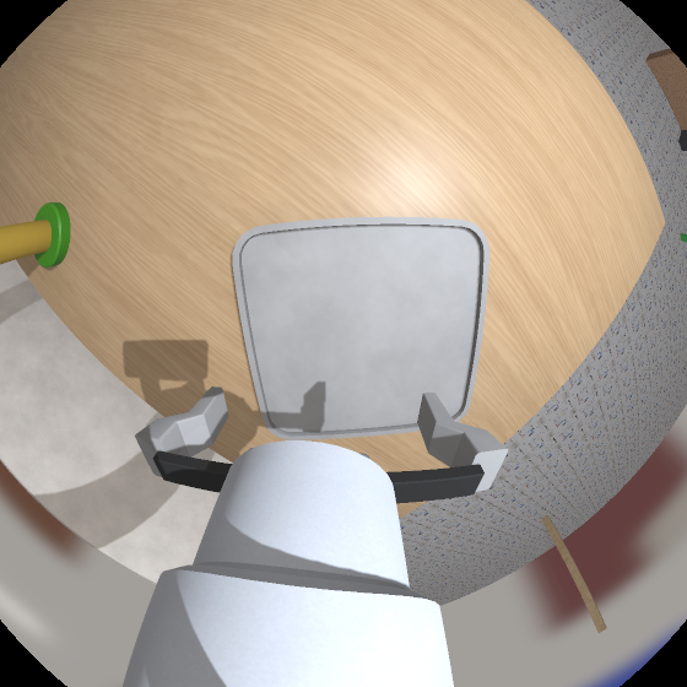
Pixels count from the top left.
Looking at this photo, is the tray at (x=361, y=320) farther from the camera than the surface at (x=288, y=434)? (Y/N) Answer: N.
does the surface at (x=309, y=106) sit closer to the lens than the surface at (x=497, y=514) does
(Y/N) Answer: Y.
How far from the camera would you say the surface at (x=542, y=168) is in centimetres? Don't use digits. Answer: Twenty-one centimetres.
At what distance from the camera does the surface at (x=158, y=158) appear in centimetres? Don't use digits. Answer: Nineteen centimetres.
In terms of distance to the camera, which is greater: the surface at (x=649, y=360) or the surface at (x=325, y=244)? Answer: The surface at (x=649, y=360).
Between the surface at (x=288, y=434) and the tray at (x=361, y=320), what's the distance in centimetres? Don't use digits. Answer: Sixteen centimetres.
